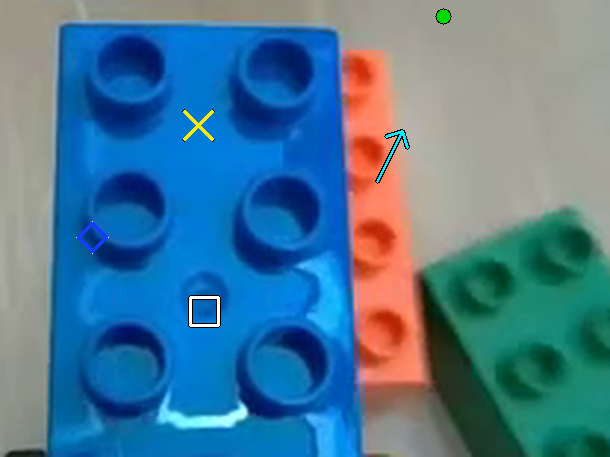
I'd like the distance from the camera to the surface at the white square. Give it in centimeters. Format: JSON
{"value_cm": 10}

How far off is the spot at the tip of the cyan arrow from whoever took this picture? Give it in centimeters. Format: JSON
{"value_cm": 20}

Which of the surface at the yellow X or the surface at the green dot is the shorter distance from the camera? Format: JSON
{"value": "surface at the yellow X"}

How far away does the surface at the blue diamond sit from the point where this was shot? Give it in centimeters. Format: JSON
{"value_cm": 10}

